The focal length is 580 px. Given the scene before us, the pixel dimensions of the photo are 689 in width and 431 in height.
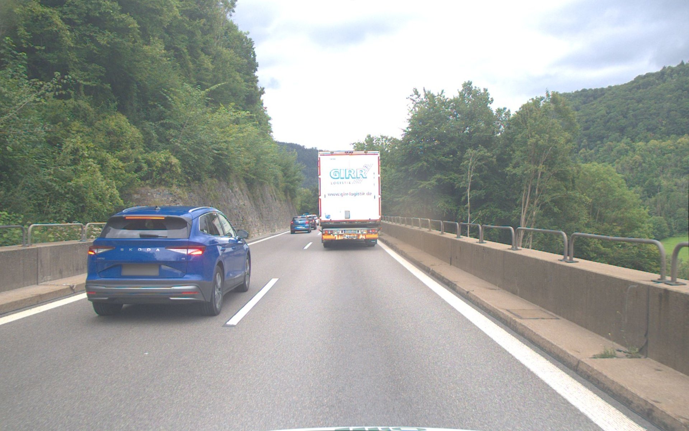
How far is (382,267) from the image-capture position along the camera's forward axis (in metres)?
16.5

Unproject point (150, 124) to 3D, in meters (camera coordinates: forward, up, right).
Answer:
(25.98, 3.74, -8.95)

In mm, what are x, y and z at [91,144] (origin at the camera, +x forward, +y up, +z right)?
(22276, 2482, -9942)

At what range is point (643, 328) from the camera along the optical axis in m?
5.93

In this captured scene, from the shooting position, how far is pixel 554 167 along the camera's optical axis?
2735 inches

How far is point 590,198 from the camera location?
72.6 m

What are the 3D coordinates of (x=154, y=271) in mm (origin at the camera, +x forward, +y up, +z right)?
(6982, -683, -2355)

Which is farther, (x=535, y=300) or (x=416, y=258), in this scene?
(x=416, y=258)

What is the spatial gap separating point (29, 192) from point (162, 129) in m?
7.85

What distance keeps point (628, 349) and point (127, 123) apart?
23.6 metres

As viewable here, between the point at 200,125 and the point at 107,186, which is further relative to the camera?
the point at 200,125

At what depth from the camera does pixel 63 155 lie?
19853 mm

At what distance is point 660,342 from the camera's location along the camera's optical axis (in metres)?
5.61

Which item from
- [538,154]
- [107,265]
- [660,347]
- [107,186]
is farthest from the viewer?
[538,154]

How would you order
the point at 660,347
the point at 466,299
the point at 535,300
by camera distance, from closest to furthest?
the point at 660,347
the point at 535,300
the point at 466,299

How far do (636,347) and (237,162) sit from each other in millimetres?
31012

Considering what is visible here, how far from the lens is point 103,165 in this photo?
22.7 m

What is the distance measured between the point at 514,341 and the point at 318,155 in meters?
16.5

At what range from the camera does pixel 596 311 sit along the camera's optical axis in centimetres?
702

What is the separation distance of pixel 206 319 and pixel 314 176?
15979mm

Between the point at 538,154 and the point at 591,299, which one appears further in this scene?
the point at 538,154

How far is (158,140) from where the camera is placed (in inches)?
1009

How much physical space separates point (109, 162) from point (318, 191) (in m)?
8.06
